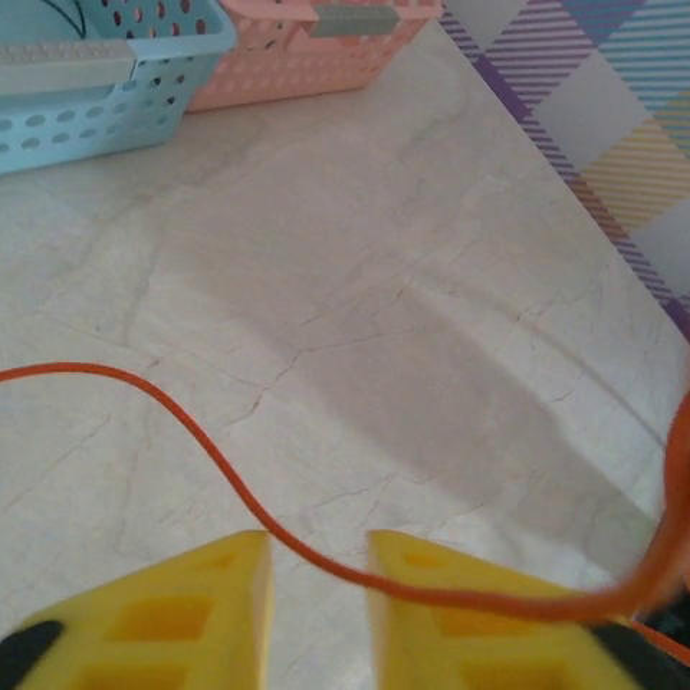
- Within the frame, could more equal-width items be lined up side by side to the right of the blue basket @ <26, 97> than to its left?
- yes
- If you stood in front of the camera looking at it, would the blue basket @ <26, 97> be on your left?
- no
